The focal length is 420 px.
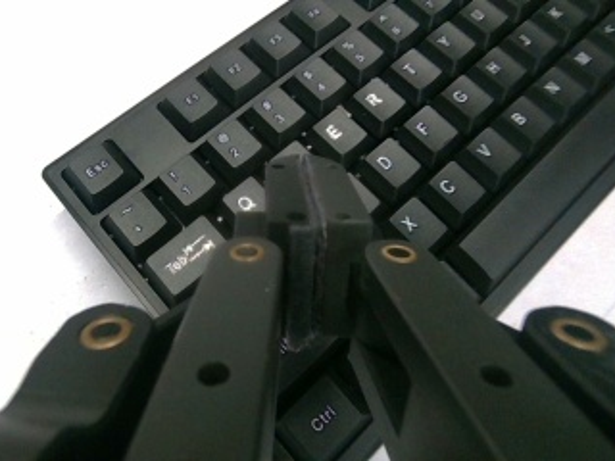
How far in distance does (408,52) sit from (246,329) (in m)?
0.125

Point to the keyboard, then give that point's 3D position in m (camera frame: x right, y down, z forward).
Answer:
(441, 123), at (0.043, -0.035, 0.141)

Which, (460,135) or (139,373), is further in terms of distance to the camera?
(460,135)

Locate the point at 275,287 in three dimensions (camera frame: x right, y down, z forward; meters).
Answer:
(-0.005, 0.009, 0.070)

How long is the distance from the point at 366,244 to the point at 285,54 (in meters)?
0.088

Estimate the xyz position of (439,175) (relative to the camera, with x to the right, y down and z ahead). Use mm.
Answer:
(41, -17, 134)

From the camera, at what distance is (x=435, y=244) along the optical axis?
128 mm

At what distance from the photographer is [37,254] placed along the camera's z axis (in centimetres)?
13.2

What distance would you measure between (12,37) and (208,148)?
0.361 feet

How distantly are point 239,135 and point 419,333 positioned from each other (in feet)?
0.299

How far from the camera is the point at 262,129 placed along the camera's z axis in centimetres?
13.5

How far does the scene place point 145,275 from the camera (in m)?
0.118

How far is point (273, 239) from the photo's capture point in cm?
8.5

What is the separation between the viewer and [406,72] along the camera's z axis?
0.478ft

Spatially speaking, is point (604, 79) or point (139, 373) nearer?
point (139, 373)

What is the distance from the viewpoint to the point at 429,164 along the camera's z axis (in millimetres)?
138

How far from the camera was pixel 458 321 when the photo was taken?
0.065 meters

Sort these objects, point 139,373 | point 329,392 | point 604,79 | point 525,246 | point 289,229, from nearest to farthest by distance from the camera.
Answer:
1. point 139,373
2. point 289,229
3. point 329,392
4. point 525,246
5. point 604,79
